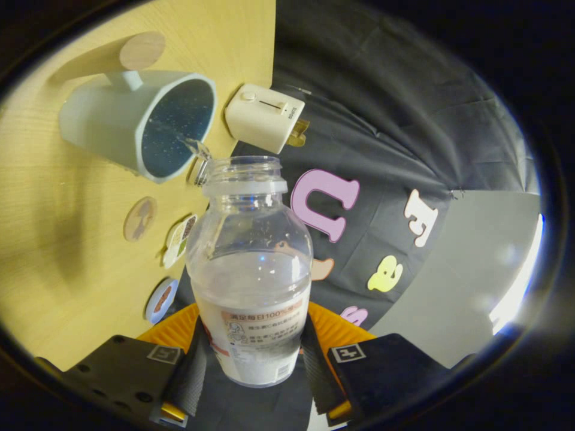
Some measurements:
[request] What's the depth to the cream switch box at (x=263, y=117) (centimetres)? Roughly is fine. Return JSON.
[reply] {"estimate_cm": 37}
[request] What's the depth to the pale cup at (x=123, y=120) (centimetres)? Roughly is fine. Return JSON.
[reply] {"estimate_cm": 6}
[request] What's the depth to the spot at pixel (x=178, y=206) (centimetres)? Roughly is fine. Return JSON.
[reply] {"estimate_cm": 40}
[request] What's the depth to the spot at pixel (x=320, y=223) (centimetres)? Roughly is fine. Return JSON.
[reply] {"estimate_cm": 89}
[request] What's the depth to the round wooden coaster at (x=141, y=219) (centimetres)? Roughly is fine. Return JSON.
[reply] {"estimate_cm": 26}
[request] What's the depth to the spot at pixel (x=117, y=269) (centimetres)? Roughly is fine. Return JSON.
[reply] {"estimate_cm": 22}
